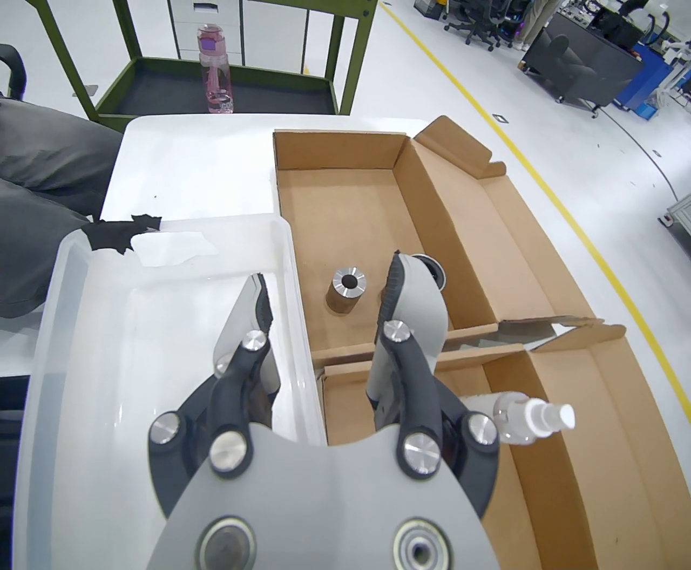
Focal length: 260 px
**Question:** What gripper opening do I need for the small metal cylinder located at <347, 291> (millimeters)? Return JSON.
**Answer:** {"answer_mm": 36}

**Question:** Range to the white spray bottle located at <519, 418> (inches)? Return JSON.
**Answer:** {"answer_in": 7.1}

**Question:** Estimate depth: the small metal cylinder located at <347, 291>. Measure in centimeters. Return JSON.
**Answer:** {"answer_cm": 27.8}

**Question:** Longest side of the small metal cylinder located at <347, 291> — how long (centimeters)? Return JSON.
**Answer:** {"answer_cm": 6.0}

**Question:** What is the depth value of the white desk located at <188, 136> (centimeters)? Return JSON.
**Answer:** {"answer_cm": 43.2}

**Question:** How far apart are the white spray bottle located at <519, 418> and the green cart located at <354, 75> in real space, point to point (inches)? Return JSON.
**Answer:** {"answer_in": 27.7}

